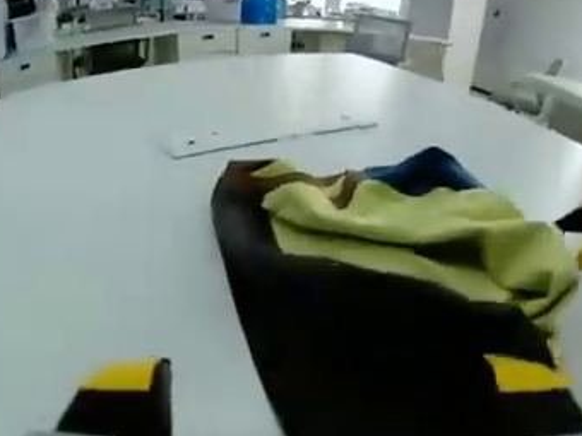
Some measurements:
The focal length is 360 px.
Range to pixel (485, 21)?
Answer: ~411.3 cm.
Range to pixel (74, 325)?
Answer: ~18.5 cm.
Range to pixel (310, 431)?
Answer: ~13.7 cm.
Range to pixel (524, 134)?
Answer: ~56.2 cm.
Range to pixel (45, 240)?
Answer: ~24.9 cm.
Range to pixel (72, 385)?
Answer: ~15.1 cm.
